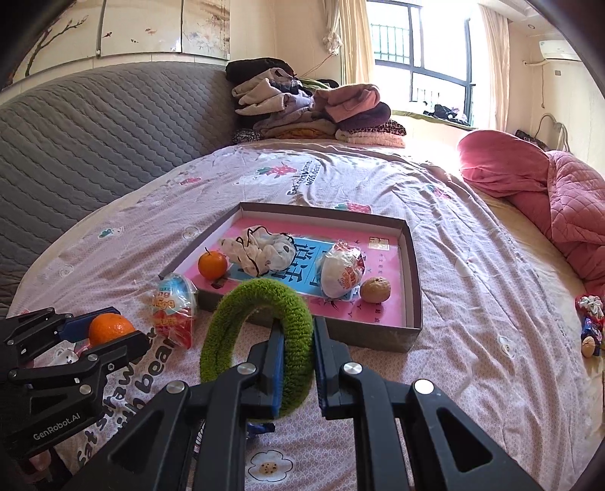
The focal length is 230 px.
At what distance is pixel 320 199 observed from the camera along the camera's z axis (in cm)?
47.9

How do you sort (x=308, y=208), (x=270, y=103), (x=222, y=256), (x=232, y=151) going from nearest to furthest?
(x=222, y=256), (x=308, y=208), (x=232, y=151), (x=270, y=103)

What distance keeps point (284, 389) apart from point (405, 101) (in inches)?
130.91

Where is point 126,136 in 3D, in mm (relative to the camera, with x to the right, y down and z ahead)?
(-648, -479, 586)

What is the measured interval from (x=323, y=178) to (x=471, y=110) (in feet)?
11.21

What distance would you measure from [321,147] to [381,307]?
76.2 centimetres

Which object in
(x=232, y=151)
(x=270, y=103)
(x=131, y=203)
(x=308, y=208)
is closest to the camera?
(x=308, y=208)

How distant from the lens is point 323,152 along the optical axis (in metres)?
0.81

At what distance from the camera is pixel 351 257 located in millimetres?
242

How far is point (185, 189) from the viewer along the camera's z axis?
1.842ft

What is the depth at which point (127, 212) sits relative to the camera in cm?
47.0

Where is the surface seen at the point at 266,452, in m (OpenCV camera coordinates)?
(-0.025, 0.142, 0.131)

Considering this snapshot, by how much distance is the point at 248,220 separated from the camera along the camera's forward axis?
417mm

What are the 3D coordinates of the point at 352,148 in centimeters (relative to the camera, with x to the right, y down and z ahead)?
(20.2, -44.6, 80.0)

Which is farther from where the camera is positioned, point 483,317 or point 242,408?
point 483,317

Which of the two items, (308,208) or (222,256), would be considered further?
(308,208)

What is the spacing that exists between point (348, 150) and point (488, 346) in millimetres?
809

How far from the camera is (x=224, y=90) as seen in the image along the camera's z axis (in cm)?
106.1

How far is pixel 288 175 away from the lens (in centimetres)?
59.8

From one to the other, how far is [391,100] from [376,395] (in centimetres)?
341.9

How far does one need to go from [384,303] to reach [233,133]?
4.489 feet

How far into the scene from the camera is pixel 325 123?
1118 millimetres
